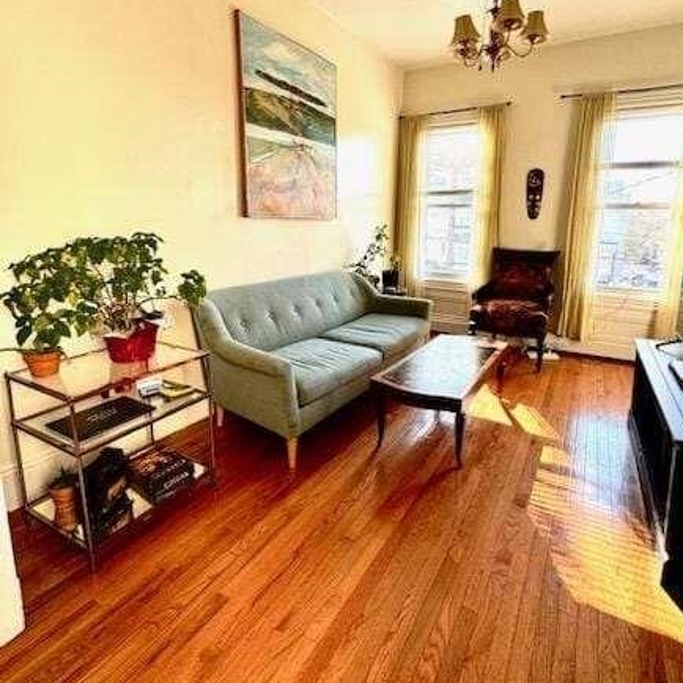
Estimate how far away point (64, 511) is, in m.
1.687
